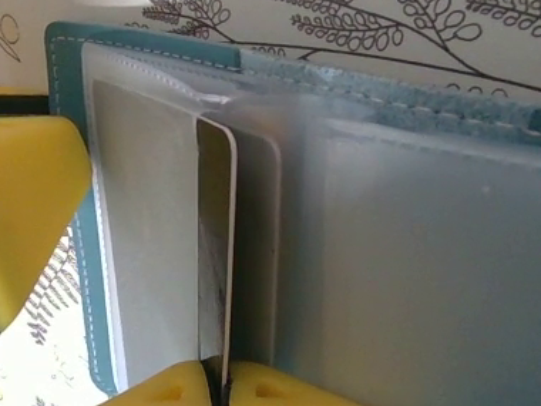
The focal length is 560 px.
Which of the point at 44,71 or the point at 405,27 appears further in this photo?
the point at 44,71

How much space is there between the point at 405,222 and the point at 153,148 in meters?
0.054

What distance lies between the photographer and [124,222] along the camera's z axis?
0.120 metres

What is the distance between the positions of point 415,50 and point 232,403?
0.189ft

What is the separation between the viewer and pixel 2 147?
0.300 feet

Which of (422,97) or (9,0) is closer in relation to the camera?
(422,97)

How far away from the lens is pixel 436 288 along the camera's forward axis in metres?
0.067

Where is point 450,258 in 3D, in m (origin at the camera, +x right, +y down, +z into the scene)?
(0.020, 0.006, 0.065)

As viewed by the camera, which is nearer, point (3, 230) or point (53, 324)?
point (3, 230)

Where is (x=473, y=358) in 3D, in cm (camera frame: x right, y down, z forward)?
(2.3, 1.8, 6.7)

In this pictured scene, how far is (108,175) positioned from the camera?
120mm

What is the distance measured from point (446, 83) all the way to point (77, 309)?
0.120 meters

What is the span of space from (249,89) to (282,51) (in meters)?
0.014

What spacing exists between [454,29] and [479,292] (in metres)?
0.039

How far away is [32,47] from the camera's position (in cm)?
12.9

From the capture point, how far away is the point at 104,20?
4.49 inches

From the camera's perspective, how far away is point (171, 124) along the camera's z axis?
0.319ft

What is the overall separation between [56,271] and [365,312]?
0.111 m

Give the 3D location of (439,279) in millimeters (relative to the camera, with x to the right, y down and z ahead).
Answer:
(19, 9, 67)

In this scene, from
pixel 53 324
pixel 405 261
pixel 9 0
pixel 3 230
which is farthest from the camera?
pixel 53 324

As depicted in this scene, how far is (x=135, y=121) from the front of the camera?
10.7cm

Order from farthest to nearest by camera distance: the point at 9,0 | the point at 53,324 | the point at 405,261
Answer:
the point at 53,324
the point at 9,0
the point at 405,261

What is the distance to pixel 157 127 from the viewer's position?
10.1 cm
